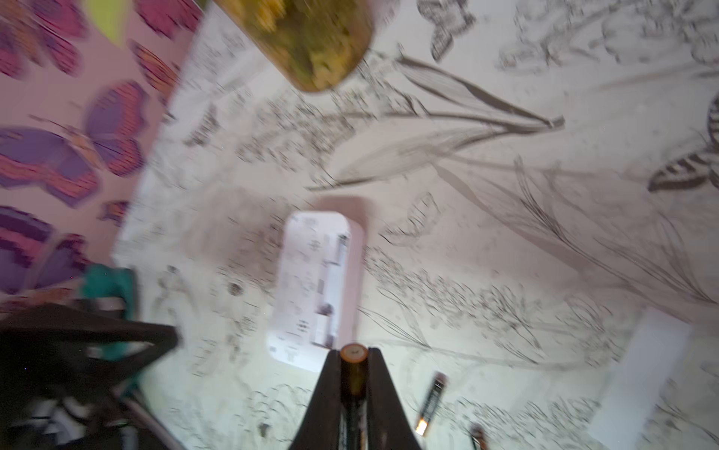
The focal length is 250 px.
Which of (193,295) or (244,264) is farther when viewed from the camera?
(193,295)

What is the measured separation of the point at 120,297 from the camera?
0.41 m

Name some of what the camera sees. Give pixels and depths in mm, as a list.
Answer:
- battery (353, 374): 83 mm
- alarm (316, 280): 239 mm

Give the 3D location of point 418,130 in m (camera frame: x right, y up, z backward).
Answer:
(0.074, 0.095, -0.284)

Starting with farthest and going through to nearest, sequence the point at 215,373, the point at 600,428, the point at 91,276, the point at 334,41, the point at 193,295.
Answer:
the point at 91,276
the point at 193,295
the point at 215,373
the point at 334,41
the point at 600,428

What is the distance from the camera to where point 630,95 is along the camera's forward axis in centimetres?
21.4

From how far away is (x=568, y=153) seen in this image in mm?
223

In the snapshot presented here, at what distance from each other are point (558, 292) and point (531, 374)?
0.211 ft

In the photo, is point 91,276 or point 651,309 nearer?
point 651,309

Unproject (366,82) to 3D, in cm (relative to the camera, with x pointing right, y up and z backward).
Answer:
(1.8, 16.8, -32.9)

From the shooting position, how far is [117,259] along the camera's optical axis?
0.47 meters

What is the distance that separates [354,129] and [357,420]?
0.955 feet

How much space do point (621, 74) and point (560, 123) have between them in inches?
2.35

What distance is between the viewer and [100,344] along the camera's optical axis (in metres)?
0.14

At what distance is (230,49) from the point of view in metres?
0.47

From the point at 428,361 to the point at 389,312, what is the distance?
53mm

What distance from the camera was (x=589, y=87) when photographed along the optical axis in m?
0.23

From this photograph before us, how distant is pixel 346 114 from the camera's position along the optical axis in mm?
330
